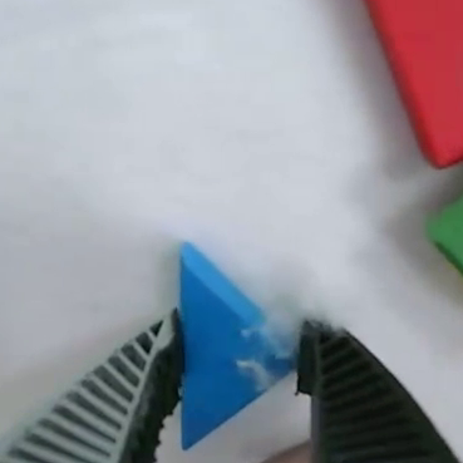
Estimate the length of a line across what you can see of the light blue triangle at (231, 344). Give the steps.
Actual size ≈ 2.3 cm
Endpoints: (185, 345), (297, 344)
Size in the image = √((297 − 185)² + (345 − 344)²) = 112 px
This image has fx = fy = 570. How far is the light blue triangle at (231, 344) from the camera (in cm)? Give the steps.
Depth = focal length × actual size / size in the image = 570 × 2.3 / 112 = 11.7 cm
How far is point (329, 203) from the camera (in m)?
0.103
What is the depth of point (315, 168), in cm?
10.0
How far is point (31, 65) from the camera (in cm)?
9.7
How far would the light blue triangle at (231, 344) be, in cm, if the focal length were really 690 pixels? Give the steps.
Depth = focal length × actual size / size in the image = 690 × 2.3 / 112 = 14.2 cm
